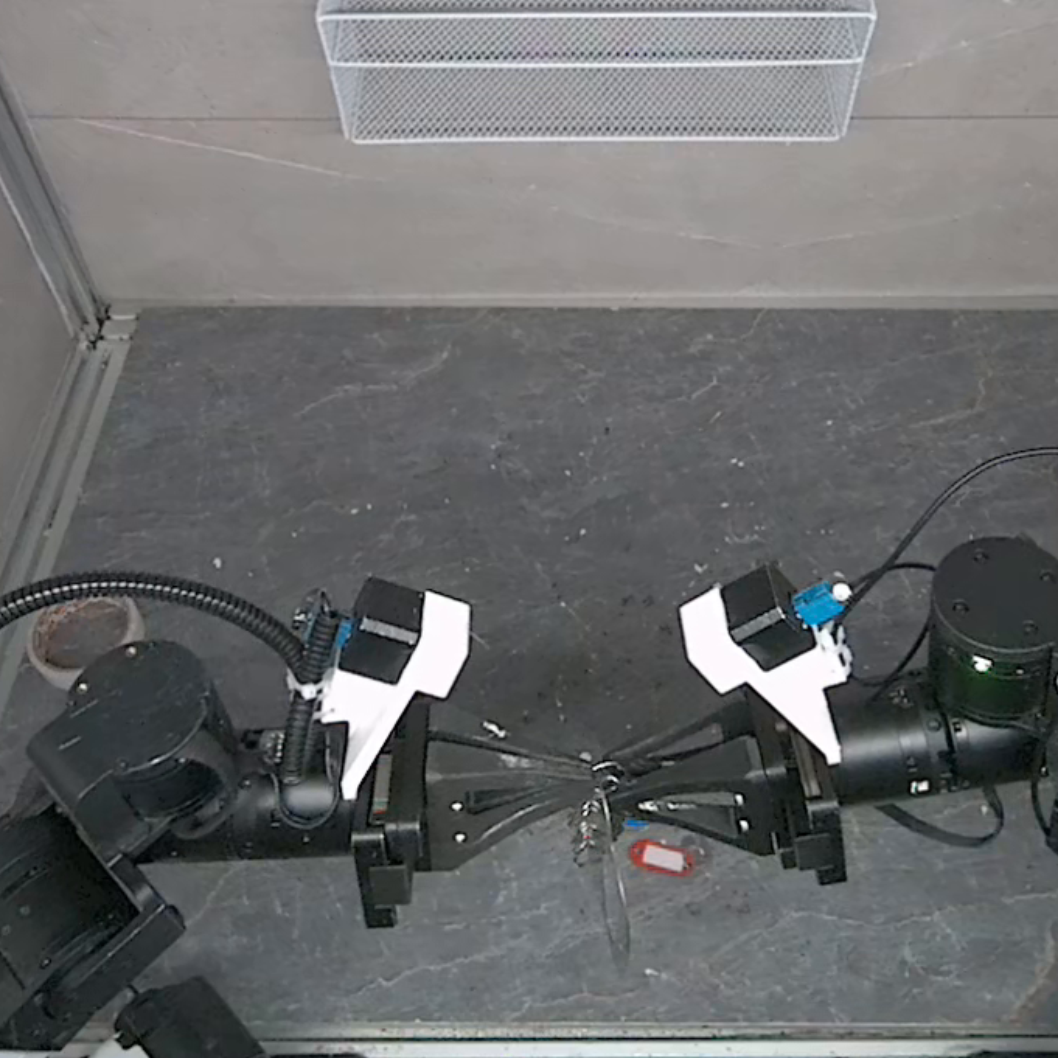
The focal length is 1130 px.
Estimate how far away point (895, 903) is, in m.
0.843
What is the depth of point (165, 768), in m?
0.436
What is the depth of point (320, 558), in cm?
103.0
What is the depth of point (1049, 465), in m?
1.090
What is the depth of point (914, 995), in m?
0.805
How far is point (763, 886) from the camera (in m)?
0.849
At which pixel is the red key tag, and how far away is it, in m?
(653, 855), 0.858 m
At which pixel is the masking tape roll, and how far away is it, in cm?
(70, 634), 98.2 cm
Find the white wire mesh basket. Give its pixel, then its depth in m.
(415, 53), 0.952 m
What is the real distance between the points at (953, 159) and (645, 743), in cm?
78.6
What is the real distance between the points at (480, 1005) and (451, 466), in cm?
47.2
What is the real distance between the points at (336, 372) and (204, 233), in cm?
20.6
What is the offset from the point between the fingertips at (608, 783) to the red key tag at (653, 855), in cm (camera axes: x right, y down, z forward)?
4.3, 16.3, 32.3
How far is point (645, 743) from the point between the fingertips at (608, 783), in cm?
2.7
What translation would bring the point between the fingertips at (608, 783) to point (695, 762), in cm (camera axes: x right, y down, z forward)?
3.8, -1.9, -2.7
